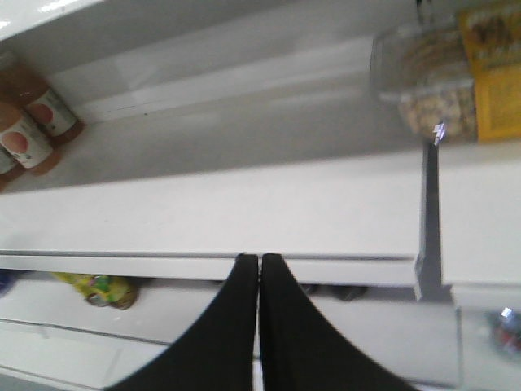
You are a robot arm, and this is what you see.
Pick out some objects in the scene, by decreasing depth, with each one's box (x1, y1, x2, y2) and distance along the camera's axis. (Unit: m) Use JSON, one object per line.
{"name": "yellow food package", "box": [52, 272, 136, 305], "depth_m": 0.848}
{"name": "clear plastic food container", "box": [371, 18, 477, 141], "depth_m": 0.387}
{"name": "yellow food package", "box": [458, 0, 521, 141], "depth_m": 0.373}

